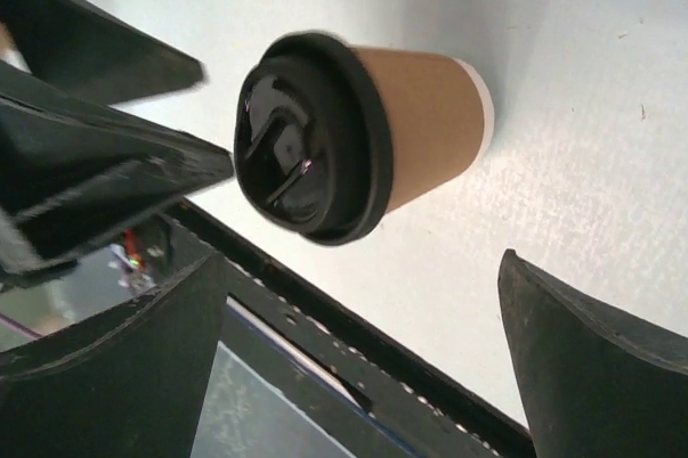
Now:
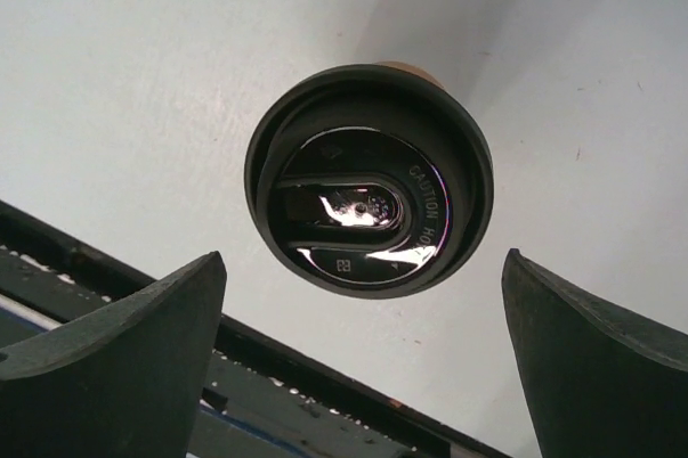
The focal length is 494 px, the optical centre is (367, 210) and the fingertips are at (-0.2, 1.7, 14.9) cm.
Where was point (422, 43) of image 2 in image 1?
[452, 32]
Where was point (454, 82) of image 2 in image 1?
[487, 65]
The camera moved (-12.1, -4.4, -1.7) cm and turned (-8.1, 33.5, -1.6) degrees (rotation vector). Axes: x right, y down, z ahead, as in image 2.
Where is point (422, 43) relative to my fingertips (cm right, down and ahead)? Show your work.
In image 1: (452, 32)
Lens distortion: small
Corrected for the turn = (452, 32) rotated by (8.1, -33.5, 1.6) degrees = (152, -72)
Shift in x = 152 − 422 = -270 px
Pixels from centre = 152 − 367 = -215 px
Depth = (focal length × move right − pixels from centre × move ahead) / shift = (494 × (-12.1) − (-215) × (-1.7)) / (-270) = (-5977.4 − 365.5) / (-270) = -6342.9 / (-270) = 23.5 cm
Right of the camera = (x − centre x) × depth / focal length = (422 − 367) × 23.5 / 494 = 2.6 cm
Down from the camera = (y − centre y) × depth / focal length = (43 − 210) × 23.5 / 494 = -7.9 cm
Offset = (right, down, depth) − fingertips = (2.6, -7.9, 23.5) − (-0.2, 1.7, 14.9) = (2.8, -9.6, 8.6) cm
Between the fingers? no
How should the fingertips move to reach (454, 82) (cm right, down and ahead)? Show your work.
In image 1: (487, 65)
Lens distortion: small
Corrected for the turn = (487, 65) rotated by (8.1, -33.5, 1.6) degrees = (192, -23)
Shift in x = 192 − 454 = -262 px
Pixels from centre = 192 − 367 = -175 px
Depth = (focal length × move right − pixels from centre × move ahead) / shift = (494 × (-12.1) − (-175) × (-1.7)) / (-262) = (-5977.4 − 297.5) / (-262) = -6274.9 / (-262) = 23.9 cm
Right of the camera = (x − centre x) × depth / focal length = (454 − 367) × 23.9 / 494 = 4.2 cm
Down from the camera = (y − centre y) × depth / focal length = (82 − 210) × 23.9 / 494 = -6.2 cm
Offset = (right, down, depth) − fingertips = (4.2, -6.2, 23.9) − (-0.2, 1.7, 14.9) = (4.4, -7.9, 9.0) cm
Between the fingers? no
